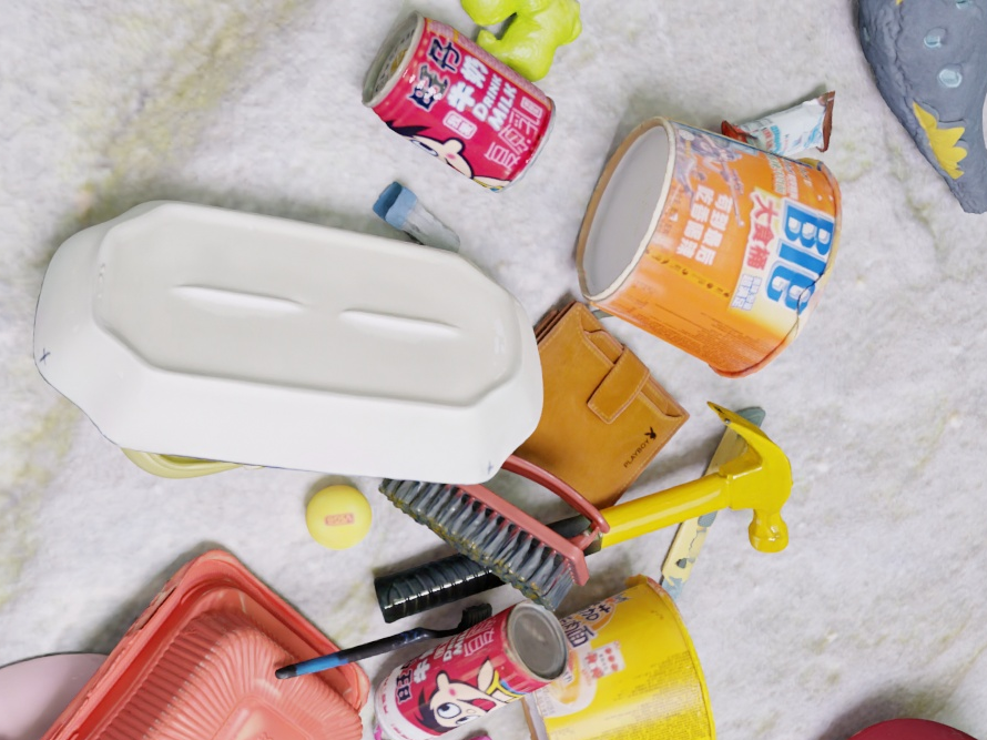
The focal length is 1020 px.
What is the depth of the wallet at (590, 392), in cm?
69.8
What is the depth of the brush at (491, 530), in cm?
63.4
